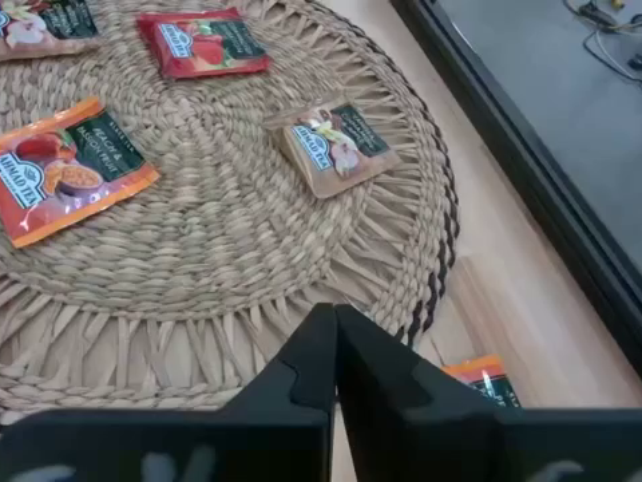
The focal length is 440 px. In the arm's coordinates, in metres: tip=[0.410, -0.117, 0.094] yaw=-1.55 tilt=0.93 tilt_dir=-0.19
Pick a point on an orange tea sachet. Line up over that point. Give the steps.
Orange tea sachet: pixel (59, 168)
Spot straight below the gripper: (254, 398)
Offset right in the picture ≈ -0.105 m
Offset up in the picture ≈ 0.103 m
Picture right, in the arm's axes = (cos(yaw), sin(yaw)) = (cos(-1.55), sin(-1.55)) = (0.021, -1.000)
Picture up, in the arm's axes = (-sin(yaw), cos(yaw)) = (1.000, 0.021)
Move = offset right × picture right + offset up × picture up = -0.105 × (0.021, -1.000) + 0.103 × (1.000, 0.021) = (0.101, 0.107) m
Goal = tip + move = (0.410, -0.117) + (0.101, 0.107) = (0.511, -0.010) m
Length of the move = √(0.101² + 0.107²) = 0.147 m
Lined up before the move (within 0.02 m)? 0.147 ≥ 0.02, so no
